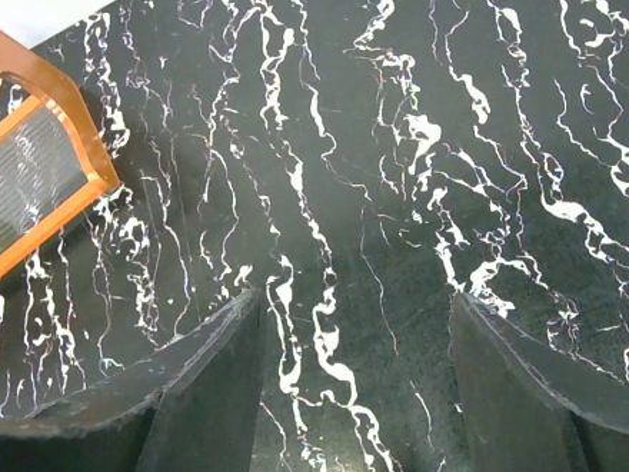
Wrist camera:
Who is nearer to the camera, the surface at <102, 35> or the surface at <236, 272>? Answer: Of the surface at <102, 35> and the surface at <236, 272>, the camera is closer to the surface at <236, 272>.
Compared with the surface at <619, 298>, is the surface at <137, 210> closer to the camera? Answer yes or no. Answer: no
Is the surface at <356, 395> less than 90 cm away from where the picture was taken? Answer yes or no. Answer: yes
So how far away from us is the surface at <109, 115> in this picture? Answer in centimetres. Answer: Relative to the camera, the surface at <109, 115> sits at a depth of 66.1 cm.
